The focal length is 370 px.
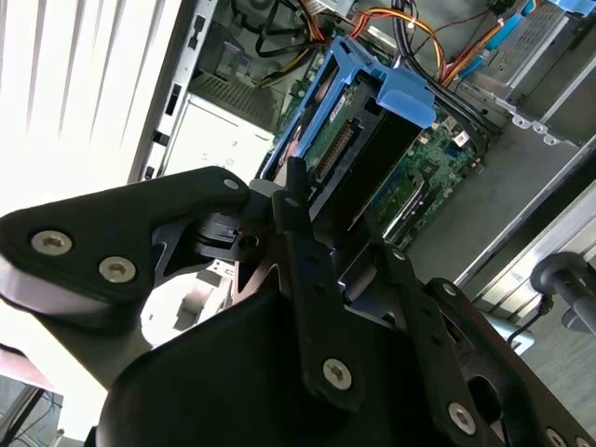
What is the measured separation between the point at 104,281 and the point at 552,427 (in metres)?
0.098

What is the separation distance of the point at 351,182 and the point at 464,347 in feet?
0.206

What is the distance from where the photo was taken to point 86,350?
0.064 metres

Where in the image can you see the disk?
(372,130)

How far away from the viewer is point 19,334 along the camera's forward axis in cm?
6.7

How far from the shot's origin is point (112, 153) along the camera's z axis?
19.61 inches

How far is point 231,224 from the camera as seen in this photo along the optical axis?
0.106 m

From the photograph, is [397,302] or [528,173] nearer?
[397,302]

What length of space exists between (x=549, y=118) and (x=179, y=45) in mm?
303

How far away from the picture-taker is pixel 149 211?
0.085m

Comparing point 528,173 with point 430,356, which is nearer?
point 430,356

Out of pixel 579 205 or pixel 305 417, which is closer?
pixel 305 417

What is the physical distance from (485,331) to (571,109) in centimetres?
37.2

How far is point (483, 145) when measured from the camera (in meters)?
0.392

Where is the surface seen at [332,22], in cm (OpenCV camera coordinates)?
(3.7, -20.6, 37.8)

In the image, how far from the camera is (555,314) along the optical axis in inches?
69.65

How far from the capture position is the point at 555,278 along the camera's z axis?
56.3cm

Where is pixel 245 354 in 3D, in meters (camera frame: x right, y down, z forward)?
(-0.010, 0.025, 0.069)
